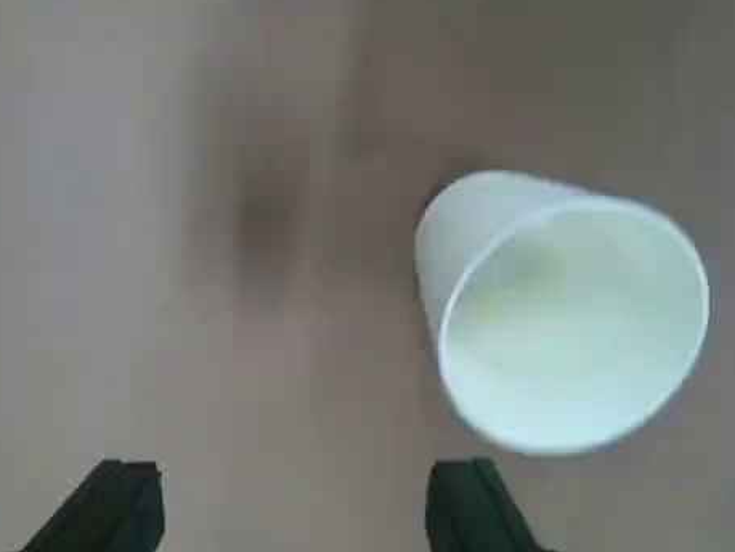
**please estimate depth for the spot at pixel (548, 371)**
21.5 centimetres

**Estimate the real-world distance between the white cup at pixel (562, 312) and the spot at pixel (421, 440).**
8.9 centimetres

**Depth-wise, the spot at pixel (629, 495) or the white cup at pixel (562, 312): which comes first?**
the white cup at pixel (562, 312)

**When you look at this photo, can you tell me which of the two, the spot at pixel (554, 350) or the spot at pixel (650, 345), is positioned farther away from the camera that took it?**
the spot at pixel (554, 350)

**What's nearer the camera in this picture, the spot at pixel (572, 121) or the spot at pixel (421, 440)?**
the spot at pixel (572, 121)

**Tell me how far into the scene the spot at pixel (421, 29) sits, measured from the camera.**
21.4 centimetres

